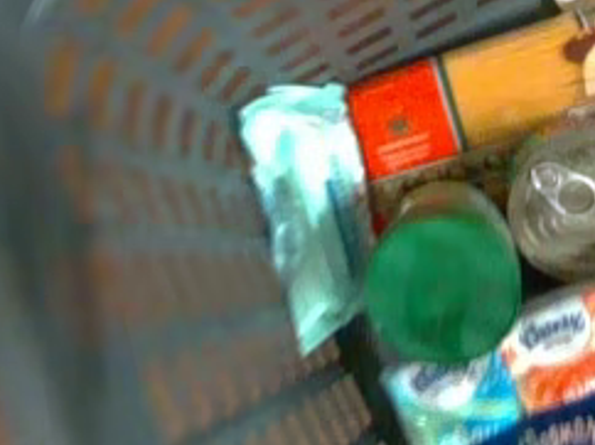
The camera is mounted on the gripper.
(1) Should a rope on the can seen at (591,205) be pulled leftwards to centre it in the frame?
Solution: yes
(2) Which way would a fan aimed from the can seen at (591,205) at the green lid seen at (443,283) push the air, right or left as seen by the camera?
Solution: left
